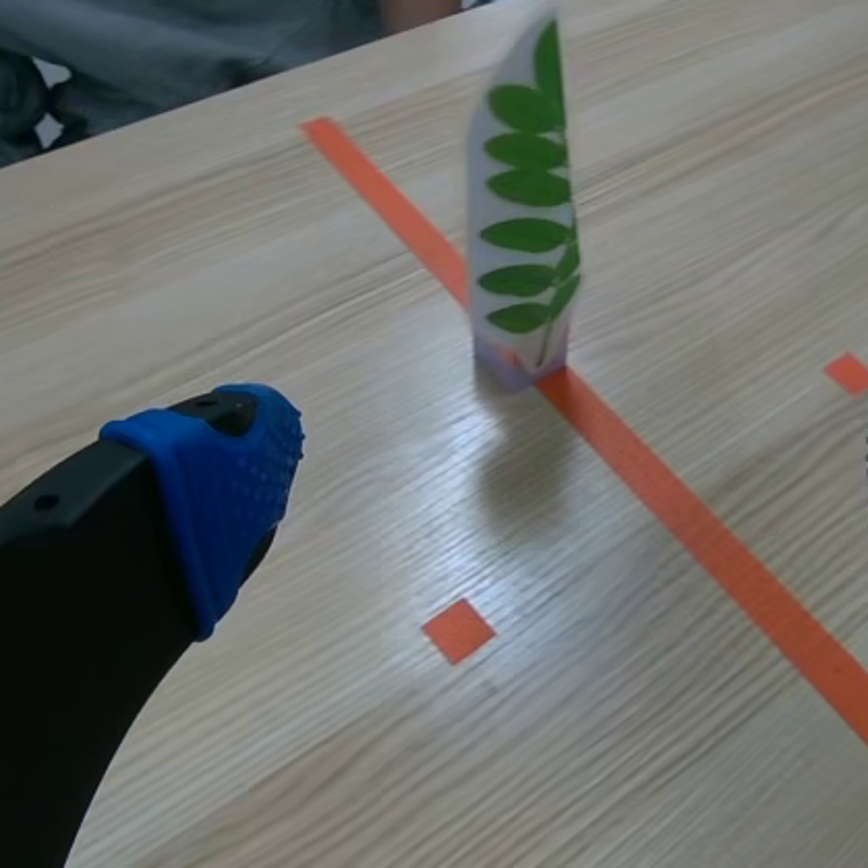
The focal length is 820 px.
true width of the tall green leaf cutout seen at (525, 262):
0.039 metres
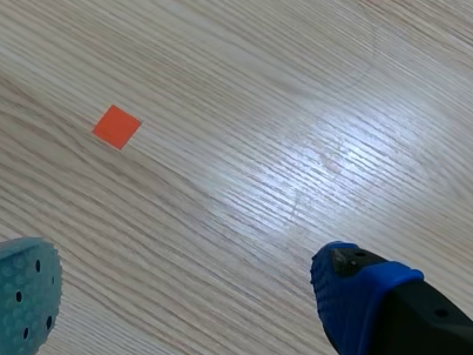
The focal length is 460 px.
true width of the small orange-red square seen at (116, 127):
0.019 metres
